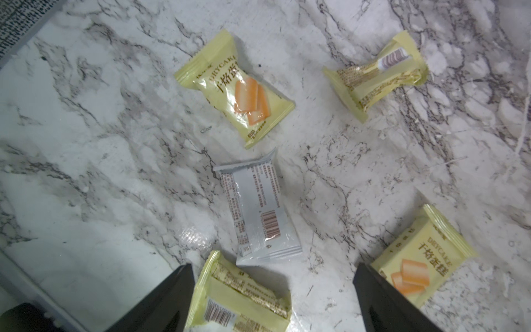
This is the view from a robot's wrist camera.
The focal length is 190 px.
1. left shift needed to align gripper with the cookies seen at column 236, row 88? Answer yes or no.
Yes.
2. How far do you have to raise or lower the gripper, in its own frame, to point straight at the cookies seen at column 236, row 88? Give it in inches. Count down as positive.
-3.0
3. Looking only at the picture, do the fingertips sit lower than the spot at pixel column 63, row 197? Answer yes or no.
Yes.
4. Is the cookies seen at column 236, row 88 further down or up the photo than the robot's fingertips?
Up.
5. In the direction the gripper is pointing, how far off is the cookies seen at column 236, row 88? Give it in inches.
3.3
